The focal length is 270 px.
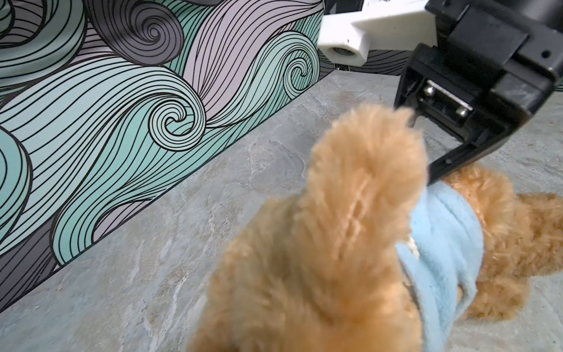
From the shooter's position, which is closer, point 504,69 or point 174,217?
point 504,69

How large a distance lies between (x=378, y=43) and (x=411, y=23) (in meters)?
0.031

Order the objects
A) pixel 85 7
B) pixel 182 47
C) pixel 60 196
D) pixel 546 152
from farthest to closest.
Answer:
1. pixel 182 47
2. pixel 60 196
3. pixel 85 7
4. pixel 546 152

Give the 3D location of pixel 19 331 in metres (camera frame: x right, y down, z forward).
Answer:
(-0.337, 0.189, 0.410)

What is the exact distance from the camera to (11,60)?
1.391 ft

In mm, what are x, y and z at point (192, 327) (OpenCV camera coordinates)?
(-96, 158, 324)

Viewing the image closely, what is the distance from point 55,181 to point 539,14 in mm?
606

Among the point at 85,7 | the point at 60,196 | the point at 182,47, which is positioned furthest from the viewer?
the point at 182,47

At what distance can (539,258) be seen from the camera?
0.471ft

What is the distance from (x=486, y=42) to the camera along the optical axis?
10.9 cm

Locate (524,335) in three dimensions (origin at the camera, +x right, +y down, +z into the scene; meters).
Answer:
(0.206, 0.127, 0.208)

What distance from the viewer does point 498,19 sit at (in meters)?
0.107

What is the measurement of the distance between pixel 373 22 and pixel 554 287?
0.908 feet

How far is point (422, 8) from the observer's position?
0.149 m

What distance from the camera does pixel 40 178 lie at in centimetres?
47.4

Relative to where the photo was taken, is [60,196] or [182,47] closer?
[60,196]

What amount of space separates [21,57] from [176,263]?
341mm

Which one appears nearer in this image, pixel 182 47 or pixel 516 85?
pixel 516 85

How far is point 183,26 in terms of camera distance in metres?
0.542

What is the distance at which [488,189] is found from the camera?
0.147 meters

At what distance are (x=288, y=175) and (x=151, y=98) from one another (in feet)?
0.946

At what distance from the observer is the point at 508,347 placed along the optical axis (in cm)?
20.7

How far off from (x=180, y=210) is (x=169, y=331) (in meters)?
0.201
